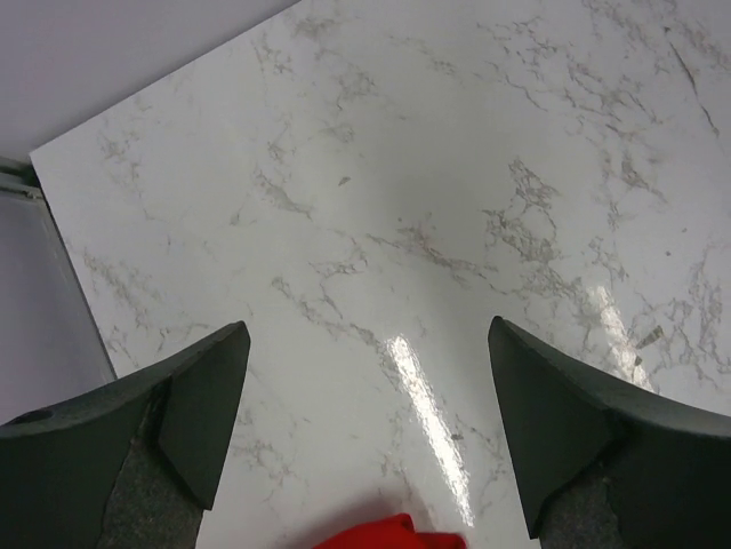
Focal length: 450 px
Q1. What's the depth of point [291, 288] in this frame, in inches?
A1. approximately 16 in

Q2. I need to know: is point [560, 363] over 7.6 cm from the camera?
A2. yes

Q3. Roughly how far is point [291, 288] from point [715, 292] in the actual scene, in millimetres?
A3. approximately 360 mm

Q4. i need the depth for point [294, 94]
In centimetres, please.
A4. approximately 42 cm

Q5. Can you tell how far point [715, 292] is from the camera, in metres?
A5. approximately 0.36 m

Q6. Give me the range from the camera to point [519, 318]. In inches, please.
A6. approximately 15 in

